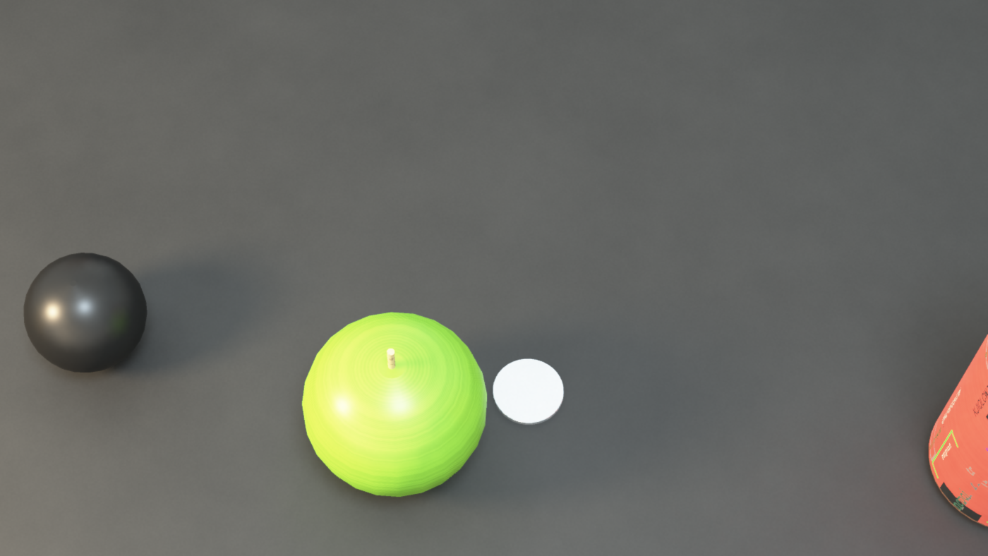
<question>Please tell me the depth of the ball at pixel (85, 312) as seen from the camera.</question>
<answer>22.5 in.</answer>
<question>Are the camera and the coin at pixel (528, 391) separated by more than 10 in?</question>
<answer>Yes.</answer>
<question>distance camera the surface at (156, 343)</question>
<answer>24.1 in.</answer>
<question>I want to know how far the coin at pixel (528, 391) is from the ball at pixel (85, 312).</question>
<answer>6.2 in.</answer>
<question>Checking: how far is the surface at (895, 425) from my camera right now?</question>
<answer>23.6 in.</answer>
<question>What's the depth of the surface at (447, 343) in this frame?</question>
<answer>21.9 in.</answer>
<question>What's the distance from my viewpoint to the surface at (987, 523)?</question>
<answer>22.6 in.</answer>
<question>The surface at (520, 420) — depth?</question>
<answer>23.5 in.</answer>
